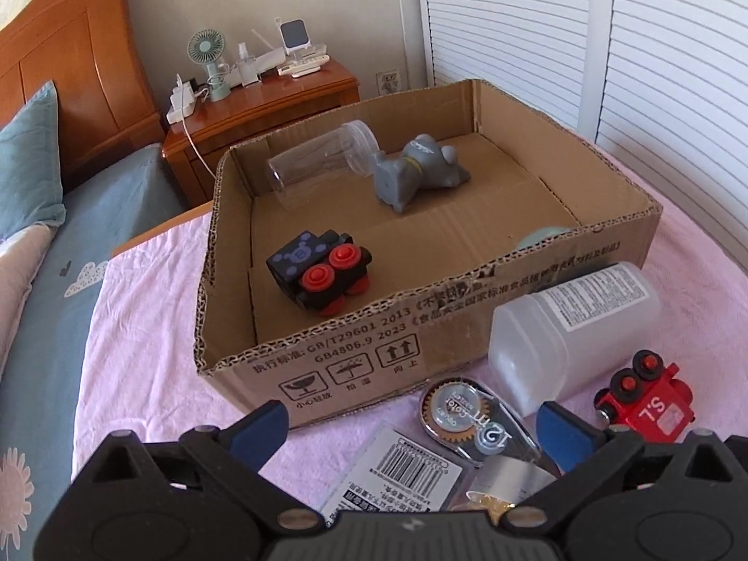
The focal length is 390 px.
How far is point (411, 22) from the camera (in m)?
1.01
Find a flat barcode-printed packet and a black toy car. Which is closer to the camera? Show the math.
Flat barcode-printed packet: at (401, 476), depth ≈ 17.2 cm
Black toy car: at (321, 270), depth ≈ 22.2 cm
Depths: 17.2 < 22.2
Answer: flat barcode-printed packet
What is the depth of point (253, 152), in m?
0.31
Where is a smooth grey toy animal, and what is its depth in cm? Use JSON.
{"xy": [417, 179], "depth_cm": 28.4}
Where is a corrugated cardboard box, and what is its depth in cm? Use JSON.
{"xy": [365, 353], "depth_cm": 17.6}
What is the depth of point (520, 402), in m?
0.19
